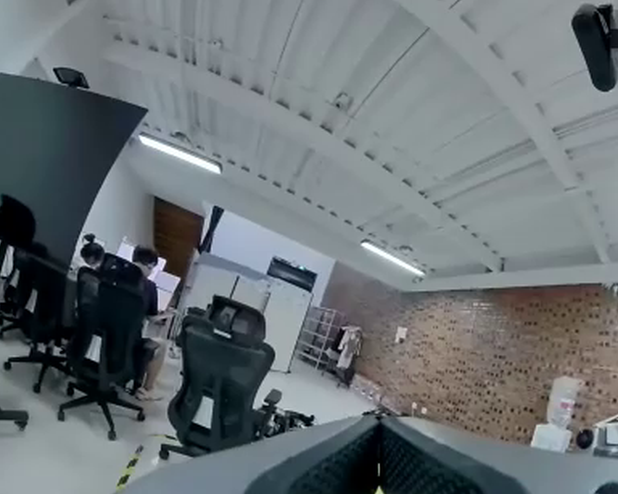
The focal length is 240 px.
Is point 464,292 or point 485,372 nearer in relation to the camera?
point 485,372

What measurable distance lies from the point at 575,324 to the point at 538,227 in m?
1.17

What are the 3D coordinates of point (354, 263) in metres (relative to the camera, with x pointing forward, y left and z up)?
(4.520, -0.848, -0.288)

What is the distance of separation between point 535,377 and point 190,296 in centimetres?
558.0

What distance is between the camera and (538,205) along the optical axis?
5.705 feet

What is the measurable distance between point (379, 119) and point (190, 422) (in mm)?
2472

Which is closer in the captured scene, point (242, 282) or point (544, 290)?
point (544, 290)

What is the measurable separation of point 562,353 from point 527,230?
4.825 feet

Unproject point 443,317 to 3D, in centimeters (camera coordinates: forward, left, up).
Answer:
(343.8, -218.4, -111.8)

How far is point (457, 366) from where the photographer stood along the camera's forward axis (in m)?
2.71

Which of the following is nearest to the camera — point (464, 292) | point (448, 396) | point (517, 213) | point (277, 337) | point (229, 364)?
point (229, 364)

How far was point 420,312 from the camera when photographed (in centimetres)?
403.2

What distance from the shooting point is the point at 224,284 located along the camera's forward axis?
15.579ft

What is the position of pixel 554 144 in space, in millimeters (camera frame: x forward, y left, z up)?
(1161, -1629, 862)

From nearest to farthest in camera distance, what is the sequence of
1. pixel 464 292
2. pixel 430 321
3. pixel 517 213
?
1. pixel 517 213
2. pixel 464 292
3. pixel 430 321

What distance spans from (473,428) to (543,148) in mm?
3130

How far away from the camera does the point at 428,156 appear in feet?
6.77

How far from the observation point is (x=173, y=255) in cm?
536.8

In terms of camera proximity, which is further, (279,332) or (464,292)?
(279,332)

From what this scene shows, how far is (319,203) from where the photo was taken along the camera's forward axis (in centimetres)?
385.0

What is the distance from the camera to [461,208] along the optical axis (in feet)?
8.02

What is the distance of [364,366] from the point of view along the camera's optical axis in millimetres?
4919

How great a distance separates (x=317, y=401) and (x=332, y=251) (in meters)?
2.61
